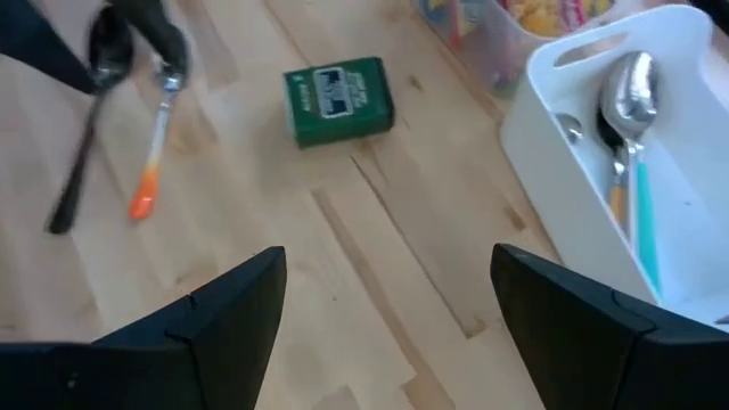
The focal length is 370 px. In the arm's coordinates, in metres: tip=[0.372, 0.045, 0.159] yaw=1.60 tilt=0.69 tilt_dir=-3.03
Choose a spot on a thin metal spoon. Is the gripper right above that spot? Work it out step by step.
Thin metal spoon: at (109, 35)
Where the gripper would land: (394, 304)
Error right in the image ≈ -0.243 m
Error up in the image ≈ 0.225 m
Image right, in the arm's axes = (cos(yaw), sin(yaw)) = (cos(1.60), sin(1.60)) = (-0.029, 1.000)
Image up, in the arm's axes = (-sin(yaw), cos(yaw)) = (-1.000, -0.029)
Move = error right × image right + error up × image up = -0.243 × (-0.029, 1.000) + 0.225 × (-1.000, -0.029) = (-0.218, -0.250) m
Goal = tip + move = (0.372, 0.045) + (-0.218, -0.250) = (0.154, -0.205) m
Length of the move = √((-0.218)² + (-0.250)²) = 0.332 m
Lined up (within 0.02 m)? 0.332 ≥ 0.02, so no
